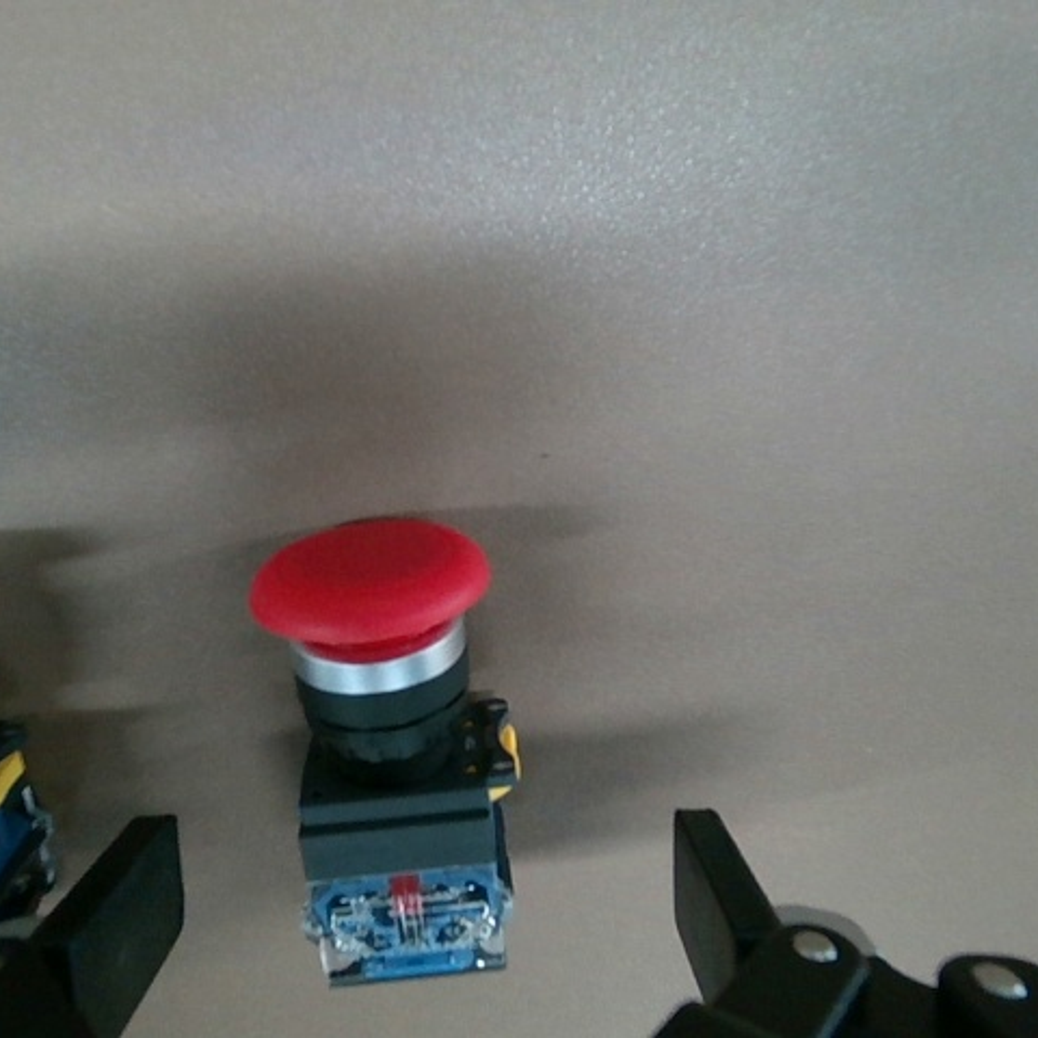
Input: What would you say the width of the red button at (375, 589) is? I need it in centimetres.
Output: Roughly 3.8 cm
